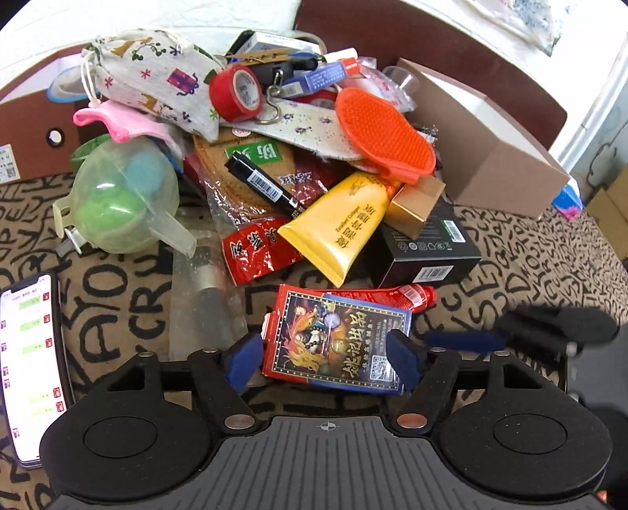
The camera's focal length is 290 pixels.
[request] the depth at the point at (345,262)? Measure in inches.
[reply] Looks like 7.6 in.
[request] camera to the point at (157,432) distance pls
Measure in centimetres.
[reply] I'd estimate 5.1 cm.
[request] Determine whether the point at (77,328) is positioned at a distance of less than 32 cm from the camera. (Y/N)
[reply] Y
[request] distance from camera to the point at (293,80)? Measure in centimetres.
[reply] It's 21.5 cm away.
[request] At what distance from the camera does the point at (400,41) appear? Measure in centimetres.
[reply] 42.7 cm.
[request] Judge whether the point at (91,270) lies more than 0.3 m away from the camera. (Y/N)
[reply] N
